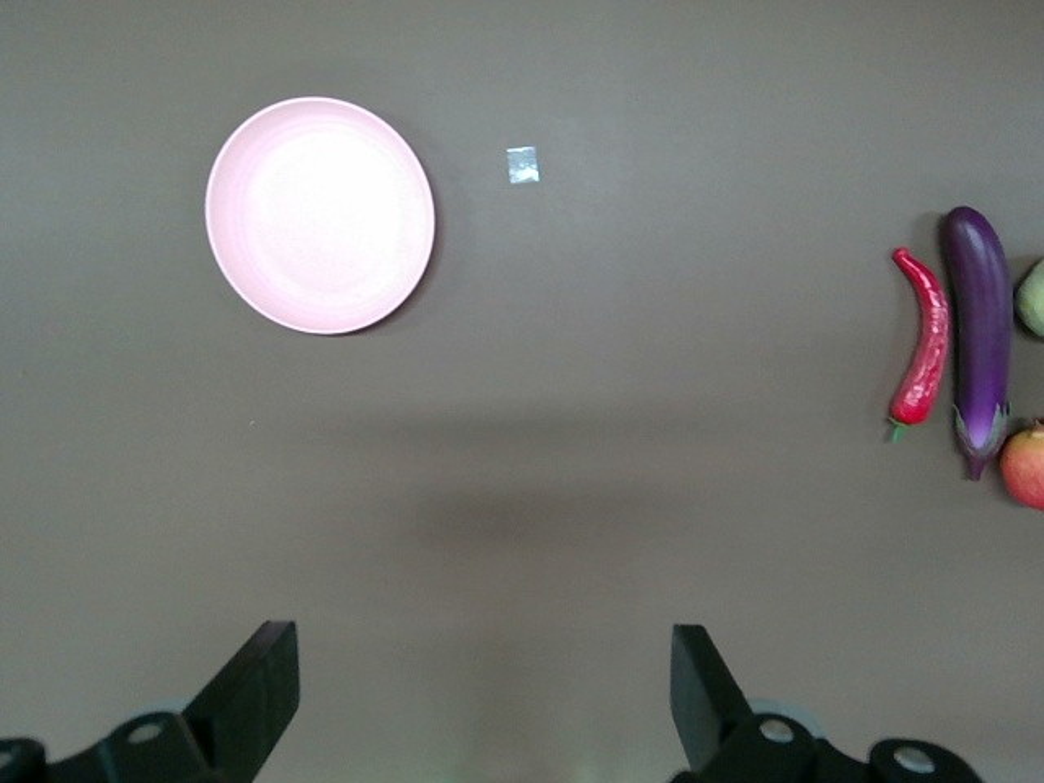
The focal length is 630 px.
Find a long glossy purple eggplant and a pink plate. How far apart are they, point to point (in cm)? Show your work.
Long glossy purple eggplant: at (976, 265), depth ≈ 53.4 cm
Pink plate: at (320, 207), depth ≈ 55.8 cm
Difference across the image ≈ 56.9 cm
Depth difference = 55.8 − 53.4 = 2.4 cm
Total distance = √(difference across the image² + depth difference²) = √(56.9² + 2.4²) = 57.0 cm
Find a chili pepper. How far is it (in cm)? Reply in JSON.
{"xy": [915, 398], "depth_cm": 56.3}
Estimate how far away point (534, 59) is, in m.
0.537
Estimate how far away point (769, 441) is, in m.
0.597
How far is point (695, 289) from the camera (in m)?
0.572
